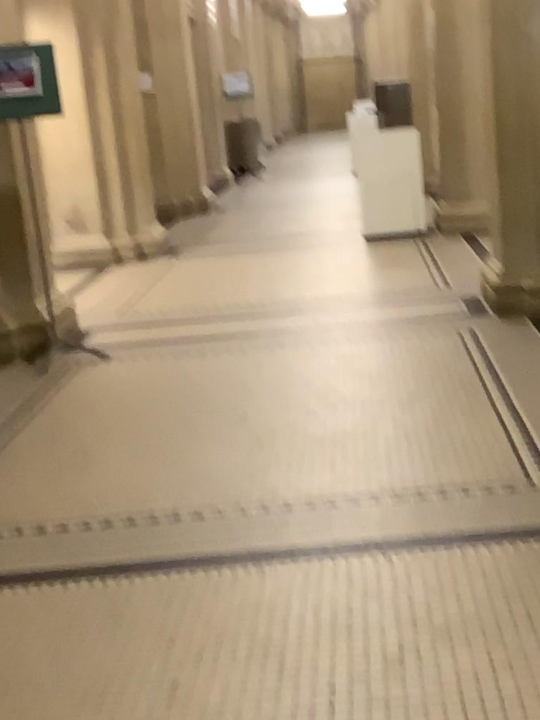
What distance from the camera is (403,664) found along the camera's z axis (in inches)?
116

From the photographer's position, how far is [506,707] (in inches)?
105

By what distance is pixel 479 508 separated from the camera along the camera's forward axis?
3933 mm

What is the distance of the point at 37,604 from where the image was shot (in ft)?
11.7

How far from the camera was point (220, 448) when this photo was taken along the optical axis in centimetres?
486

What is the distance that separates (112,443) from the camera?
506 cm

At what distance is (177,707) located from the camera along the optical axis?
285cm

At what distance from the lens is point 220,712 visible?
9.21 feet

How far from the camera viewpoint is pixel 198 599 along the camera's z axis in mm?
3464
